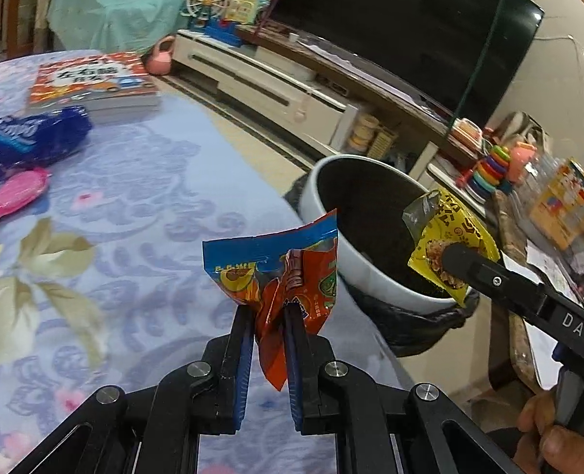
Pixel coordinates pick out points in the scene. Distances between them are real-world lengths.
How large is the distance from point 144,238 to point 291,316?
0.135m

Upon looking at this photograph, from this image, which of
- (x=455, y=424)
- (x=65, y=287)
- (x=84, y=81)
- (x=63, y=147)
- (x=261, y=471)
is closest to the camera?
(x=455, y=424)

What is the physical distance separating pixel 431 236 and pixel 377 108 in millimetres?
1226

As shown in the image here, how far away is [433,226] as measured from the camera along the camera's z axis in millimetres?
171

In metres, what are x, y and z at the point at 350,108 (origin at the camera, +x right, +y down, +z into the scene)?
(0.251, -0.531, 1.156)

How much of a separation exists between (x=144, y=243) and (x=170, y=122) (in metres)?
0.187

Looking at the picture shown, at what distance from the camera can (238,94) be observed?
1.393 meters

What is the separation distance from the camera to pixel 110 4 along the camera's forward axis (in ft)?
3.422

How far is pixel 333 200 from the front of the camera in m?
0.358

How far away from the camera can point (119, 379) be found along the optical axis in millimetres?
127

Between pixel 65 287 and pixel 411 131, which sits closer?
pixel 65 287

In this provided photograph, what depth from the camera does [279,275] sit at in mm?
110

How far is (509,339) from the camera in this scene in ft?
1.125

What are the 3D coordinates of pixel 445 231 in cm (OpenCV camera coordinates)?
(9.5, -0.3, 16.7)

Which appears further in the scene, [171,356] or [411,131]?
[411,131]

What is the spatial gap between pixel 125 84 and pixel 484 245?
392 mm

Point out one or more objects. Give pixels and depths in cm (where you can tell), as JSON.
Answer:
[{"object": "blue wrapper", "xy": [37, 137], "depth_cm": 17.2}, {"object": "book", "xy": [95, 83], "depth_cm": 26.7}, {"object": "floral tablecloth", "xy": [95, 258], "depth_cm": 16.4}, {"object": "yellow wrapper", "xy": [449, 234], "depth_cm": 16.6}, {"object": "pink brush", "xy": [5, 209]}, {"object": "bin", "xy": [381, 229], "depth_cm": 40.0}]

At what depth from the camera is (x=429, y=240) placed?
0.564ft
